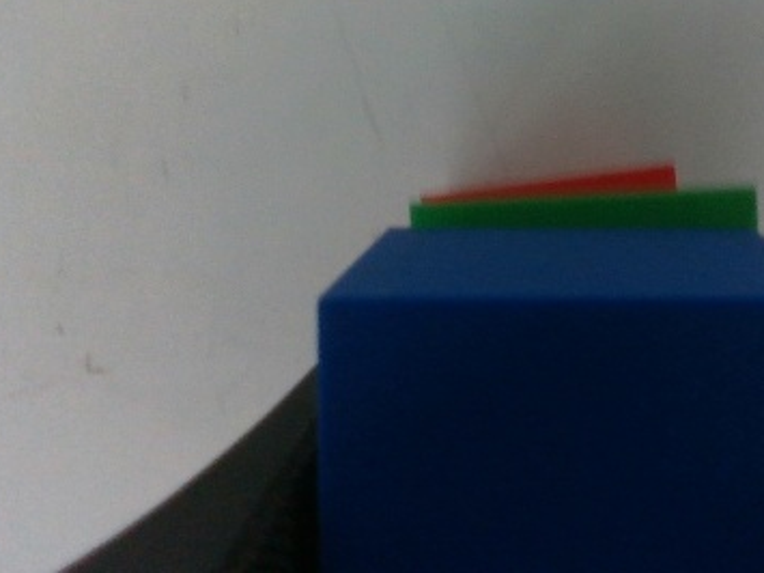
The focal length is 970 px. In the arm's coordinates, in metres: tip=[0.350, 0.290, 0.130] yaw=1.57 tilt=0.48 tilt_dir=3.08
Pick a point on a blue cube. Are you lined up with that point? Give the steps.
Blue cube: pixel (603, 401)
Spot straight below the gripper: (568, 453)
Error right in the picture ≈ 0.002 m
Error up in the picture ≈ 0.008 m
Picture right, in the arm's axes = (cos(yaw), sin(yaw)) = (cos(1.57), sin(1.57)) = (0.001, 1.000)
Picture up, in the arm's axes = (-sin(yaw), cos(yaw)) = (-1.000, 0.001)
Move = error right × picture right + error up × picture up = 0.002 × (0.001, 1.000) + 0.008 × (-1.000, 0.001) = (-0.008, 0.002) m
New position = tip + move = (0.350, 0.290) + (-0.008, 0.002) = (0.342, 0.292) m
Length of the move = √((-0.008)² + 0.002²) = 0.008 m
Lined up (within 0.02 m)? 0.008 < 0.02, so yes
